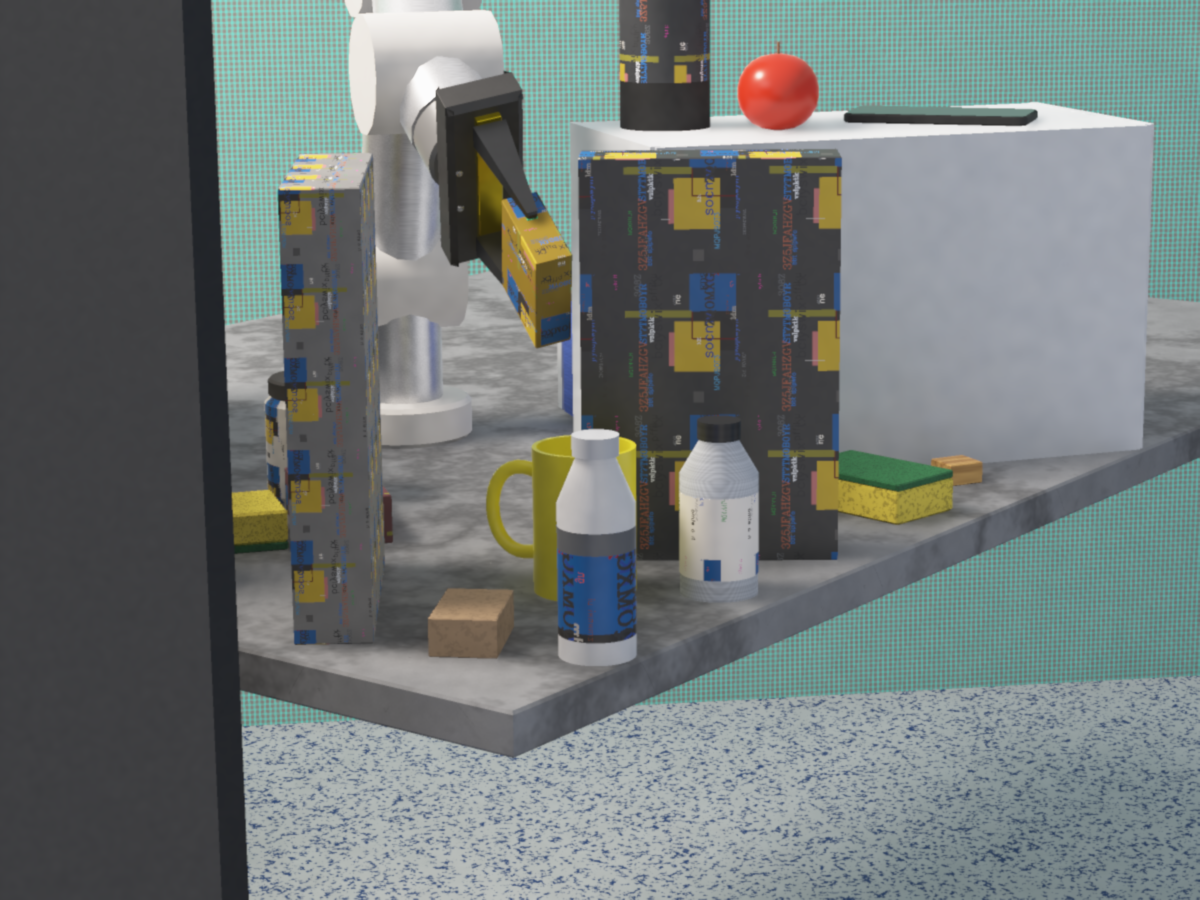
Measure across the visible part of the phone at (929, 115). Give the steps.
True size ≈ 16.3 cm
Edges: (843, 114), (1037, 117)
Size in pixels = √((1037 - 843)² + (117 - 114)²) = 194 px
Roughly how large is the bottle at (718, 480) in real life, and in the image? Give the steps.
True size ≈ 12.8 cm
Edges: (718, 415), (718, 602)
Size in pixels = 602 - 415 = 187 px
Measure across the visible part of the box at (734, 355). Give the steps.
True size ≈ 18.5 cm
Edges: (580, 355), (839, 355)
Size in pixels = 839 - 580 = 259 px
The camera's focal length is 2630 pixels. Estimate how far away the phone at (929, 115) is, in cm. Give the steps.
Depth = focal length × true size / size in pixels = 2630 × 16.3 / 194 = 221.0 cm
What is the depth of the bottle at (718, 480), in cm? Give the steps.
Depth = focal length × true size / size in pixels = 2630 × 12.8 / 187 = 180.0 cm
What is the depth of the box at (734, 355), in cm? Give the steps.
Depth = focal length × true size / size in pixels = 2630 × 18.5 / 259 = 187.9 cm
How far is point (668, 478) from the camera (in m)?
1.901
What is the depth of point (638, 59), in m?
2.174
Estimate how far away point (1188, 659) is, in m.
4.534
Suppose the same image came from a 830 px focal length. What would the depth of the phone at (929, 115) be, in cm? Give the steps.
Depth = focal length × true size / size in pixels = 830 × 16.3 / 194 = 69.7 cm
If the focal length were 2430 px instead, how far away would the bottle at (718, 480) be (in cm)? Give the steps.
Depth = focal length × true size / size in pixels = 2430 × 12.8 / 187 = 166.3 cm
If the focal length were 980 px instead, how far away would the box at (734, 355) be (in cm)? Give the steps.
Depth = focal length × true size / size in pixels = 980 × 18.5 / 259 = 70.0 cm
